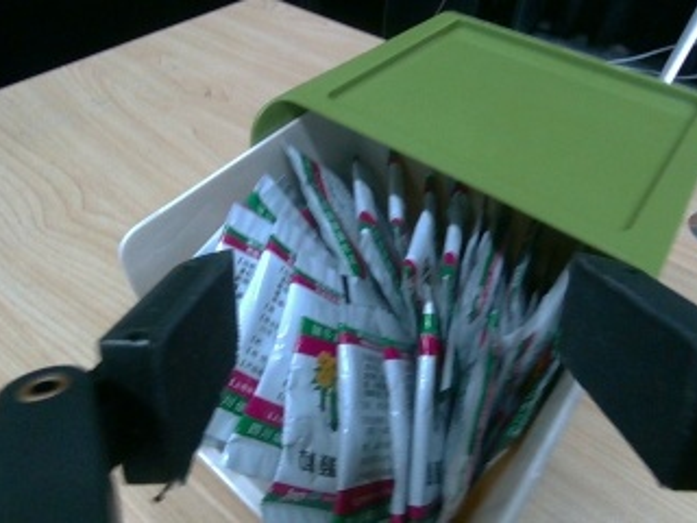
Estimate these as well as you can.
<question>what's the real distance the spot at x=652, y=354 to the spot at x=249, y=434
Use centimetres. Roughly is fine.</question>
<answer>About 13 centimetres apart.</answer>
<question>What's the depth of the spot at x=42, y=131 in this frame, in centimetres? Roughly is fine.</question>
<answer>Depth: 39 centimetres.</answer>
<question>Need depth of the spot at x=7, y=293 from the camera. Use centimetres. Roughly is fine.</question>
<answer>Depth: 28 centimetres.</answer>
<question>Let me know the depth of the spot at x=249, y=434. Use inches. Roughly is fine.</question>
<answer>It's roughly 6 inches from the lens.</answer>
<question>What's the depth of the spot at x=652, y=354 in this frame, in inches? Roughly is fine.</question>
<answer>That's 3 inches.</answer>
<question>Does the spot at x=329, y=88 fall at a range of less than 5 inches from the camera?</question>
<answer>no</answer>
